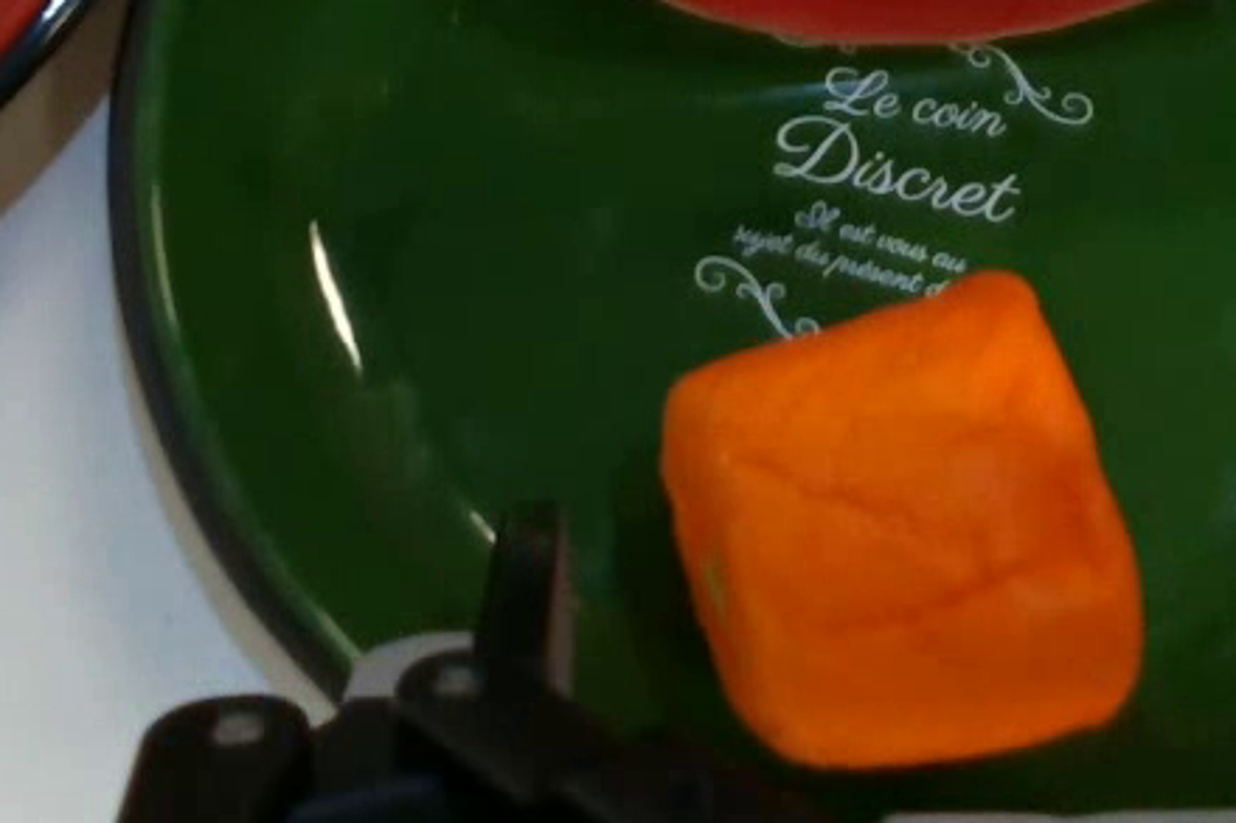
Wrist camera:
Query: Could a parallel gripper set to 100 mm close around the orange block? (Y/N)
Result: Y
